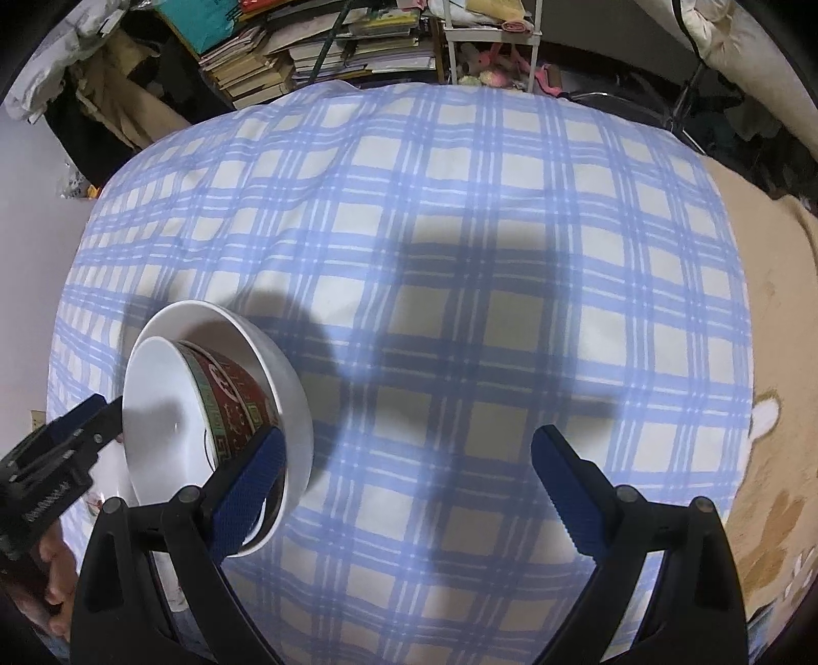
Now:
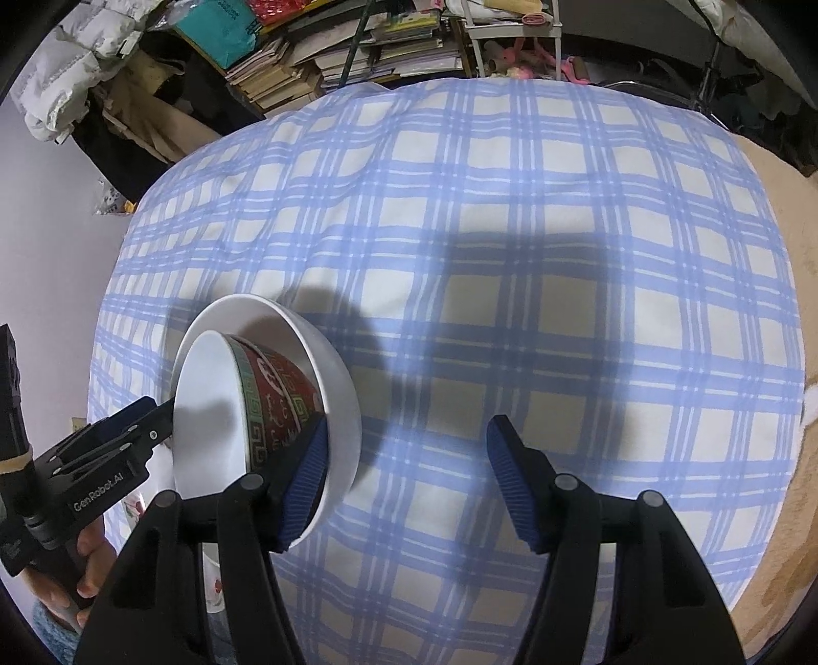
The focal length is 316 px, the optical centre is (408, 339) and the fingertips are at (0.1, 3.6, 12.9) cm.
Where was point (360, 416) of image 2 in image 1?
[311, 422]
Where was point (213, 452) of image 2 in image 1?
[165, 455]
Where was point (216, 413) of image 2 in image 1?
[165, 417]
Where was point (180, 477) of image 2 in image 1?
[134, 478]
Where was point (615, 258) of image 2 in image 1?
[564, 276]
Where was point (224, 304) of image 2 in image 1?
[175, 309]
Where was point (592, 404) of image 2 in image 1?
[534, 416]
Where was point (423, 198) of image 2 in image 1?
[378, 206]
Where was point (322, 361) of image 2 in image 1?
[274, 369]
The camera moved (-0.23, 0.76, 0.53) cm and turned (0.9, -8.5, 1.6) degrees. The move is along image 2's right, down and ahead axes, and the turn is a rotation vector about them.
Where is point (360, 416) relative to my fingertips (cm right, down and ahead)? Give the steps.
Same point in image 1: (311, 422)
Lens distortion: too large to triangulate
Estimated depth ≈ 14.0 cm
Right of the camera = (x - centre x) * depth / focal length = (360 - 408) * 14.0 / 316 = -2.1 cm
Down from the camera = (y - centre y) * depth / focal length = (416 - 339) * 14.0 / 316 = 3.4 cm
From the fingertips = (right, down, depth) - fingertips = (-2.1, 3.4, 14.0) - (0.1, 3.6, 12.9) = (-2.2, -0.2, 1.1) cm
Between the fingers? maybe
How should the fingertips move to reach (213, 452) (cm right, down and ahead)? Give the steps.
Same point in image 1: (165, 455)
Lens distortion: too large to triangulate
Estimated depth ≈ 15.4 cm
Right of the camera ≈ -11.6 cm
Down from the camera ≈ 6.8 cm
From the fingertips = (right, down, depth) - fingertips = (-11.6, 6.8, 15.4) - (0.1, 3.6, 12.9) = (-11.7, 3.2, 2.5) cm
Between the fingers? no
